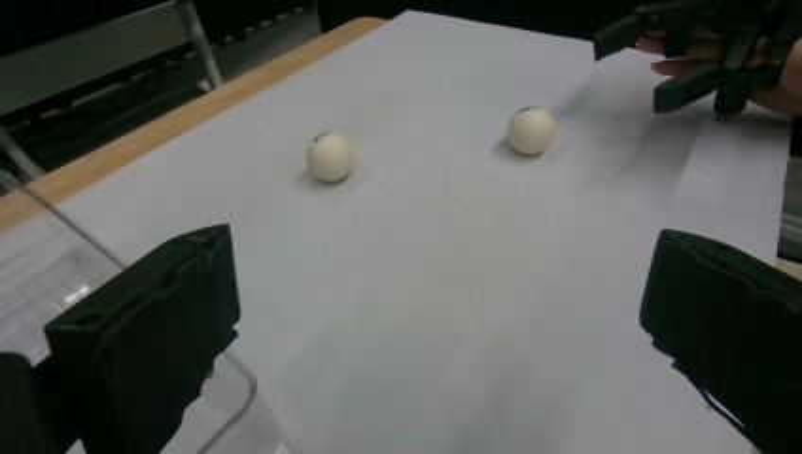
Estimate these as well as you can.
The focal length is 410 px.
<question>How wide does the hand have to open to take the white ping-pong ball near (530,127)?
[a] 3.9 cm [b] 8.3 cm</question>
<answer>[a] 3.9 cm</answer>
